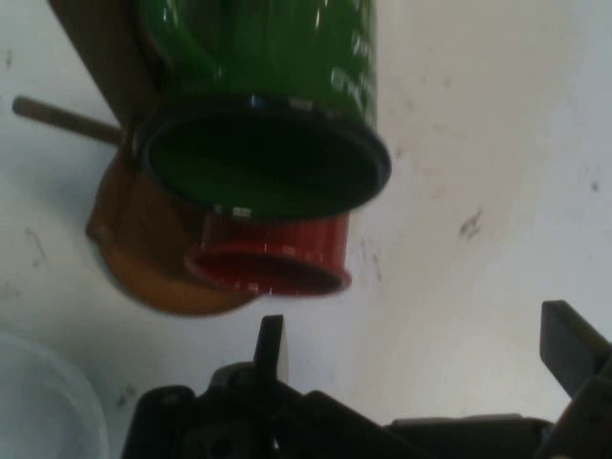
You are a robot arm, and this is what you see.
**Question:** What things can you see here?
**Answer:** I can see a green mug with a dark rim, a red mug or cup, a brown wooden stand, part of a pale round object and a black gripper.

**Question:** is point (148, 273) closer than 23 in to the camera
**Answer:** Yes.

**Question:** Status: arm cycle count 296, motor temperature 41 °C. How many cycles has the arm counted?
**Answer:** The arm has counted 296 cycles.

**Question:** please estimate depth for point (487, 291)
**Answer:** Roughly 16.2 in.

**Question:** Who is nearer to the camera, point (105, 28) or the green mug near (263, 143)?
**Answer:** Point (105, 28) is nearer the lens.

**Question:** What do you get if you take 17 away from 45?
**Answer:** Taking 17 away from 45 leaves 28.

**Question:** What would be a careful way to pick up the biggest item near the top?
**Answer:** Hold it by its handle and ease it away gently so that it doesn't knock the things beside it.

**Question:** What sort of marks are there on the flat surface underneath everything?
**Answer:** Small dark scuffs and smudges

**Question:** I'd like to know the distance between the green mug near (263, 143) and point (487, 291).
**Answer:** That's roughly 9.5 in.

